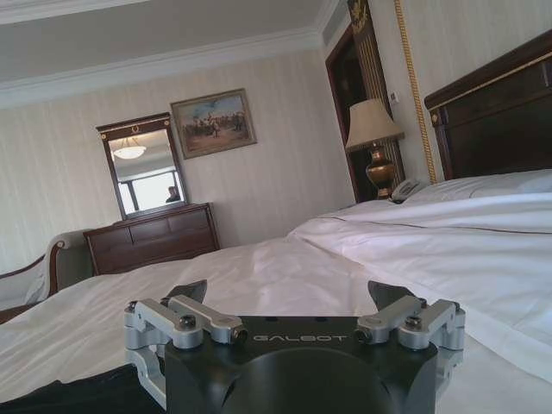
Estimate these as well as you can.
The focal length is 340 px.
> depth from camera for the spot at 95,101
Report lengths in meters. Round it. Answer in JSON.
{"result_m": 3.41}
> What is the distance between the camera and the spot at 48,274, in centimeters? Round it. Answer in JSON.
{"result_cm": 272}
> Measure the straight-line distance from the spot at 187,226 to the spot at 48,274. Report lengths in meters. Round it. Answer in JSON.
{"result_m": 1.17}
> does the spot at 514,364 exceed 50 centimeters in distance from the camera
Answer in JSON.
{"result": false}
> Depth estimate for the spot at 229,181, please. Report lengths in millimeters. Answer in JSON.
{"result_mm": 3593}
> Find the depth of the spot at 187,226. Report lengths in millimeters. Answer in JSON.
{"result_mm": 3091}
